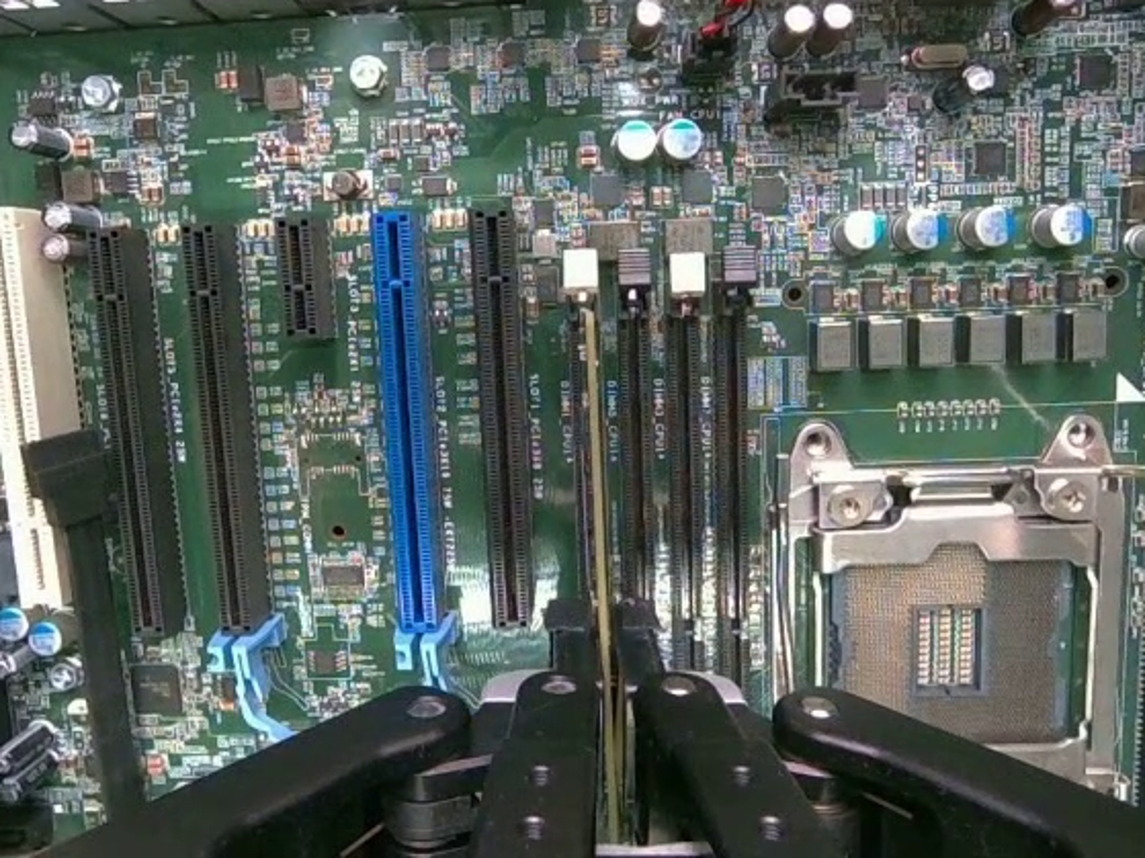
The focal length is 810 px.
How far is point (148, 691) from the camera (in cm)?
19.2
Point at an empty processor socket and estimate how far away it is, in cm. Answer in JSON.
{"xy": [953, 621], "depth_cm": 17.9}
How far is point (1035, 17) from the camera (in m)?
0.160
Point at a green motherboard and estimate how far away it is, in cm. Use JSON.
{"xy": [316, 142], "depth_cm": 17.5}
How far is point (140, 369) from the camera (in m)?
0.180
